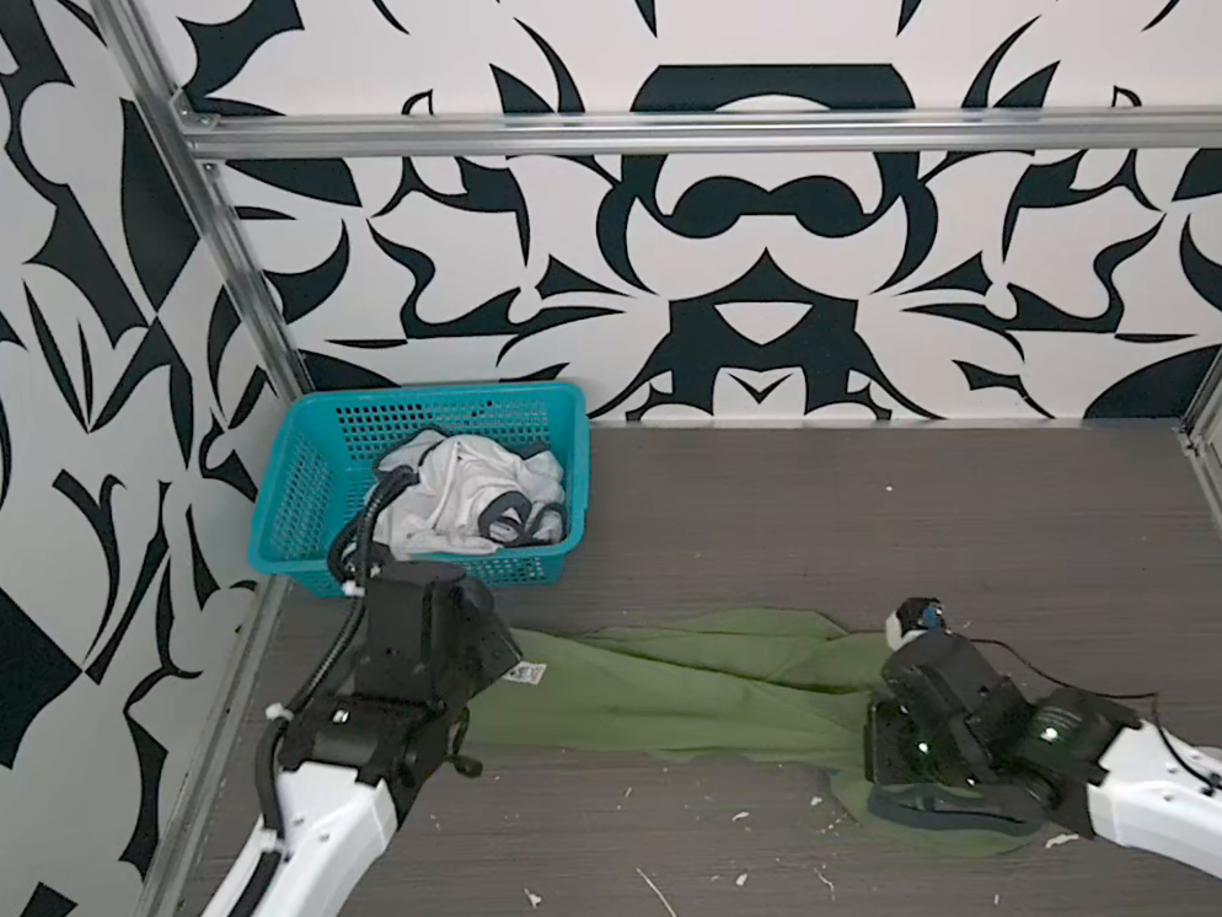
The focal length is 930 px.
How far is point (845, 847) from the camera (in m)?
0.881
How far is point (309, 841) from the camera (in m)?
0.496
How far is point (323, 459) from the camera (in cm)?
114.9
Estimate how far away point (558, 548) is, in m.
0.973
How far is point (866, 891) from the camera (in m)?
0.856
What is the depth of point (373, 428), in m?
1.148
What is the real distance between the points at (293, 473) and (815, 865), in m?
0.719
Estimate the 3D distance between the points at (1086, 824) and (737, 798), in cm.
40.6
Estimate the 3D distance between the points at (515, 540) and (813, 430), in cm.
46.6
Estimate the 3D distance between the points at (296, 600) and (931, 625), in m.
0.740
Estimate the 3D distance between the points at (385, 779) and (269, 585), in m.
0.706
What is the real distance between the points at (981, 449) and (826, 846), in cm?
58.2
